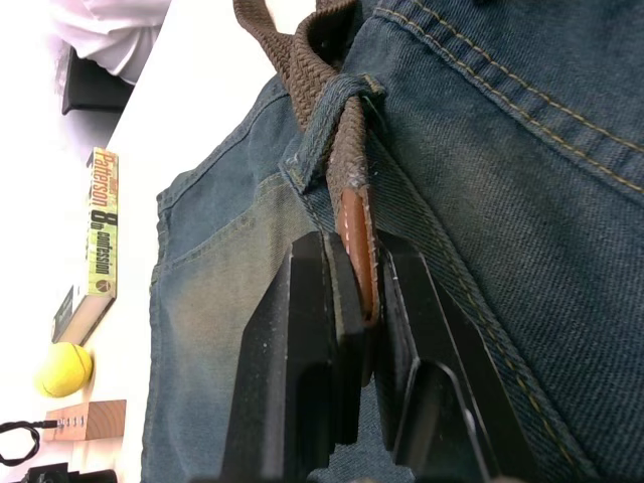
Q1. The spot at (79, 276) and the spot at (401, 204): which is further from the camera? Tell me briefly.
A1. The spot at (79, 276), I'd say.

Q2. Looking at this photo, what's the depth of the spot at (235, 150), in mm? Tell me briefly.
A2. Maybe 277 mm.

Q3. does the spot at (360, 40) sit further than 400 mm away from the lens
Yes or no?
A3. No.

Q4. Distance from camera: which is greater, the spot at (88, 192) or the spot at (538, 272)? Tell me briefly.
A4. The spot at (88, 192) is further.

